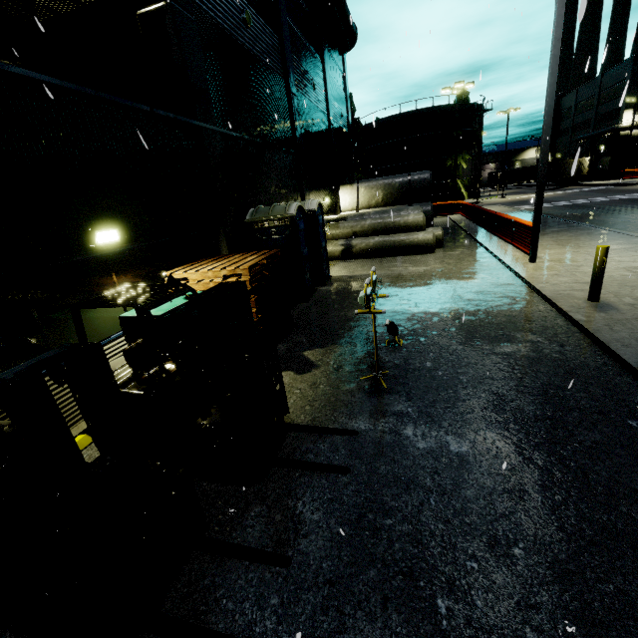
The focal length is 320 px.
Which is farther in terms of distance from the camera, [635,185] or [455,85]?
[635,185]

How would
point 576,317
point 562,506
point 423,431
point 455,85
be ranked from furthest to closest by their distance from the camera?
point 455,85
point 576,317
point 423,431
point 562,506

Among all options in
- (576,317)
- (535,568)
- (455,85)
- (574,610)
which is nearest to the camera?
(574,610)

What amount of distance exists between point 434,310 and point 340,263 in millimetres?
7683

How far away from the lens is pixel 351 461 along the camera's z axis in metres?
3.85

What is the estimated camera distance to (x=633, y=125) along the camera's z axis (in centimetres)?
4231

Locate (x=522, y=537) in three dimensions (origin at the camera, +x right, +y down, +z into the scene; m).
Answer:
(1.79, 1.92, 2.80)

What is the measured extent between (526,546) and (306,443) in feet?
8.12

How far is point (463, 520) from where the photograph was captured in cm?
301

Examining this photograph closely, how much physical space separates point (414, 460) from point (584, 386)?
9.57 ft

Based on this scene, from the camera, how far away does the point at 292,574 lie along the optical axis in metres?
2.76

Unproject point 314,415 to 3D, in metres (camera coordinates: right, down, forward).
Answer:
(-0.07, 1.43, 4.76)

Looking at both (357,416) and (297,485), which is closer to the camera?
(297,485)

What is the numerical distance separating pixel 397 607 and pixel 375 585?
21cm

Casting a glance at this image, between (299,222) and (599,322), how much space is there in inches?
300

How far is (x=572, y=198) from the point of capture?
30.7m

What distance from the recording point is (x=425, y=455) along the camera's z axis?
3795 millimetres

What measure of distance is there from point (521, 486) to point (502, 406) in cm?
136

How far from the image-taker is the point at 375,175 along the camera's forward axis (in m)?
48.2

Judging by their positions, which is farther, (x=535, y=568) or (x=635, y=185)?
(x=635, y=185)

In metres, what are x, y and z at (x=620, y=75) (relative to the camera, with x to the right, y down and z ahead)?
(41.86, -33.83, 44.28)

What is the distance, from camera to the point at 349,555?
2.85m

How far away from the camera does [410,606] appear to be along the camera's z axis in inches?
96.3
